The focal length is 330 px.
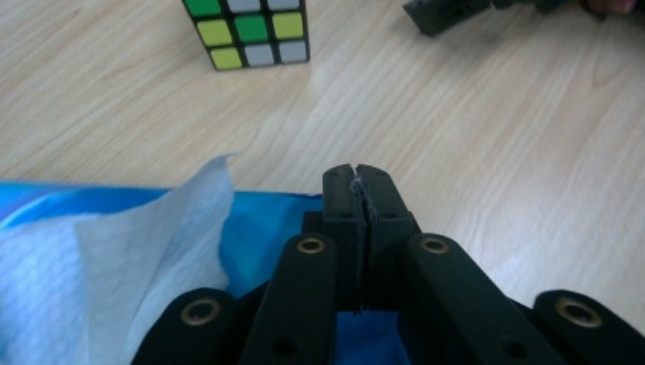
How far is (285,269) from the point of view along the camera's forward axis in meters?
0.066

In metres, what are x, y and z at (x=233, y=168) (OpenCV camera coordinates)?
(-0.045, -0.007, 0.168)

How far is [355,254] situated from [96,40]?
0.712 feet

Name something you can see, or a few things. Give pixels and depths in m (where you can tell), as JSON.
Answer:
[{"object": "cube", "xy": [248, 29], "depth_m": 0.164}, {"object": "white tissue", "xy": [114, 251]}, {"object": "blue pack", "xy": [265, 228], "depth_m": 0.155}]

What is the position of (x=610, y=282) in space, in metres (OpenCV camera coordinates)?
(0.127, 0.044, 0.144)

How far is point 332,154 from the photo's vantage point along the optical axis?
0.556 feet

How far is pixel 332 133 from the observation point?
174 millimetres

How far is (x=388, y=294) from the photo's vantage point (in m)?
0.083

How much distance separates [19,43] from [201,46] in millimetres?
115

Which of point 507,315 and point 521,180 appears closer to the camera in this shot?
point 507,315

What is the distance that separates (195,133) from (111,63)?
7.5 centimetres

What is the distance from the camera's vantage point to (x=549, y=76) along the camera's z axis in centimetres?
18.3

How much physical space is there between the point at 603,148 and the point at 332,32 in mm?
158

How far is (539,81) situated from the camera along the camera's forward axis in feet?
0.596

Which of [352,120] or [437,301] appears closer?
[437,301]

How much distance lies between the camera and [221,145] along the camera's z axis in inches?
6.81

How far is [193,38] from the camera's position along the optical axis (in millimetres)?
200

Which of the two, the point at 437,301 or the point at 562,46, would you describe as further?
the point at 562,46
